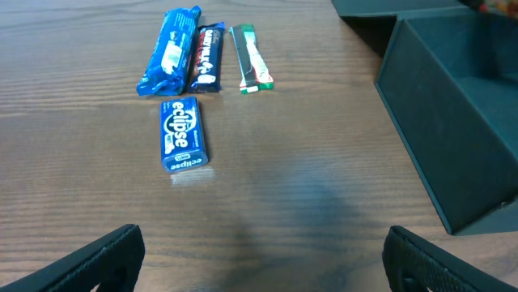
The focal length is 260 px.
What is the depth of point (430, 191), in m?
0.221
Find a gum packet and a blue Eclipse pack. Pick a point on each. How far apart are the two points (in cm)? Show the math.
Gum packet: pixel (257, 80), depth ≈ 30.3 cm
Blue Eclipse pack: pixel (182, 145), depth ≈ 23.6 cm
Difference in the image plane ≈ 10.0 cm
Depth difference = 30.3 − 23.6 = 6.7 cm
Distance = √(difference in the image plane² + depth difference²) = √(10.0² + 6.7²) = 12.0 cm
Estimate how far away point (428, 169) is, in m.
0.225
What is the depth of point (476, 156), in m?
0.176
